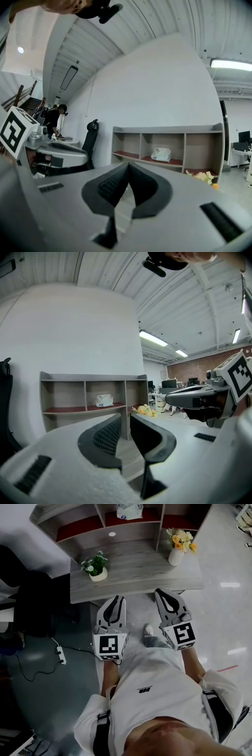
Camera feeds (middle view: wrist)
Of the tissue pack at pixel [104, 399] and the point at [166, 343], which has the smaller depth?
the tissue pack at pixel [104, 399]
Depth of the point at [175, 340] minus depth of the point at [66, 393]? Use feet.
~6.6 feet
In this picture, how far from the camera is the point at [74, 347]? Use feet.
~1.8 feet
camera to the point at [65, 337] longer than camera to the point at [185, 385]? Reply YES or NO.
NO
